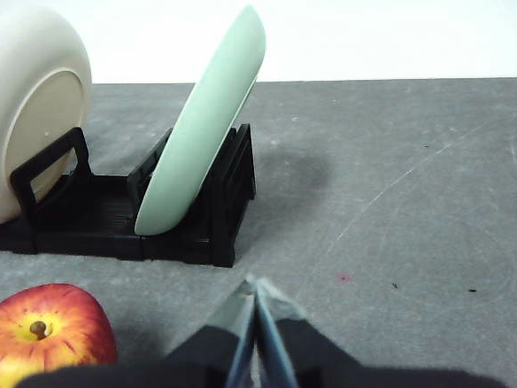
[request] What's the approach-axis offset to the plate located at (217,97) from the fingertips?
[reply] Approximately 5 in.
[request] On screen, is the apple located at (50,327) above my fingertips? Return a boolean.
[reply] False.
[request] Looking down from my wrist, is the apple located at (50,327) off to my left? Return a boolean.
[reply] True
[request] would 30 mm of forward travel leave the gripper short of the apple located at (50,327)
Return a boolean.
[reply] True
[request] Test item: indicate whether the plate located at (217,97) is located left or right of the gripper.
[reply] From what I can see, left.
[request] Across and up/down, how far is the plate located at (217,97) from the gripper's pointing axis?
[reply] Move 1 in to the left and 2 in up.
